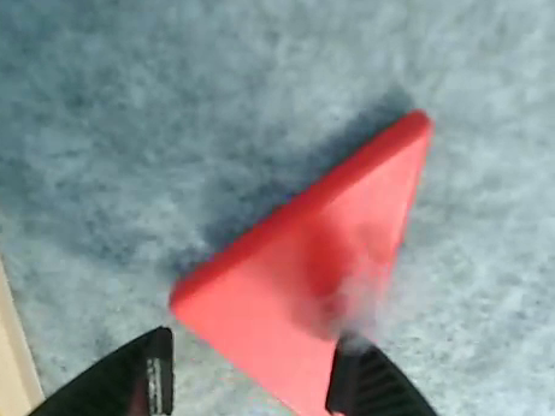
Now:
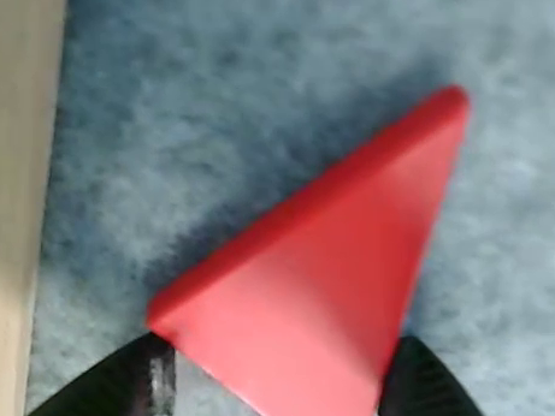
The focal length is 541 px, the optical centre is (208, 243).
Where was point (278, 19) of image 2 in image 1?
[95, 59]
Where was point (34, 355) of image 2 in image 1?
[40, 373]
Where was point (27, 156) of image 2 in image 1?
out of view
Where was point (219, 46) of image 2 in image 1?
[64, 91]
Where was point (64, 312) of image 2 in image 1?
[47, 330]
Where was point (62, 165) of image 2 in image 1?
out of view
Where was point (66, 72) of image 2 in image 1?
out of view
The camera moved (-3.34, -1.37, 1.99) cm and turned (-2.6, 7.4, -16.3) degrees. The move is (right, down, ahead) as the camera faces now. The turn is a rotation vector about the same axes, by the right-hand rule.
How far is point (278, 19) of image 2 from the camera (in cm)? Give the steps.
In image 1: (95, 59)
Lens distortion: small
Without the rotation = (95, 59) rotated by (2.6, -7.4, 16.3) degrees = (81, -10)
Disparity in x = 81 − 278 = -197 px
Pixels from centre = 81 − 208 = -127 px
Depth = (focal length × move right − pixels from centre × move ahead) / disparity = (541 × (-3.34) − (-127) × 1.99) / (-197) = (-1806.94 − (-252.73)) / (-197) = -1554.21 / (-197) = 7.9 cm
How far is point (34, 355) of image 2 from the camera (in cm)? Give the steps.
In image 1: (40, 373)
Lens distortion: small
Without the rotation = (40, 373) rotated by (2.6, -7.4, 16.3) degrees = (-66, 289)
Disparity in x = -66 − 34 = -100 px
Pixels from centre = -66 − 208 = -274 px
Depth = (focal length × move right − pixels from centre × move ahead) / disparity = (541 × (-3.34) − (-274) × 1.99) / (-100) = (-1806.94 − (-545.26)) / (-100) = -1261.68 / (-100) = 12.6 cm
